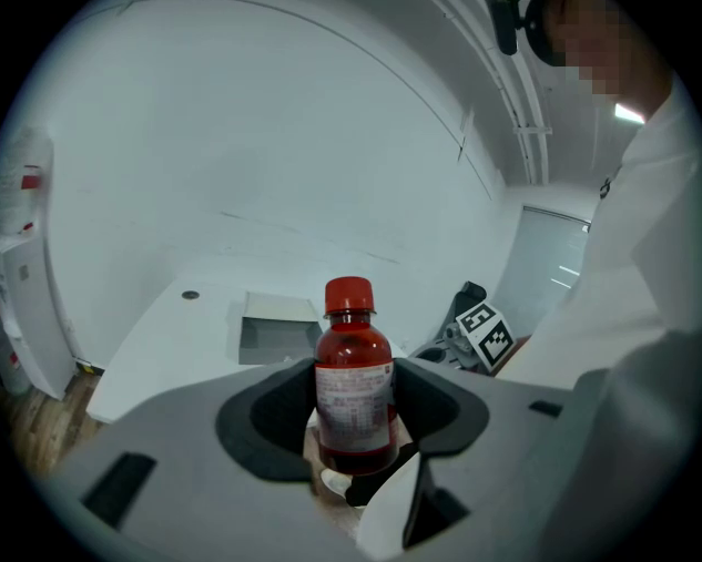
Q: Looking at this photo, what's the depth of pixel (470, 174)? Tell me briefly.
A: Pixel (470, 174) sits about 113.6 cm away.
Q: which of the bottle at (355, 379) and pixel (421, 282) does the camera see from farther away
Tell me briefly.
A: Pixel (421, 282) is further.
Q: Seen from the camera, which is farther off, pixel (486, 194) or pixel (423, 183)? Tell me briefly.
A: Probably pixel (486, 194).
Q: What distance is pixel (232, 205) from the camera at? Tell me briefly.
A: 53.1 cm.
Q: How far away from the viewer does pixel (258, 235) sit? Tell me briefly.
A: 62.5 cm, roughly.
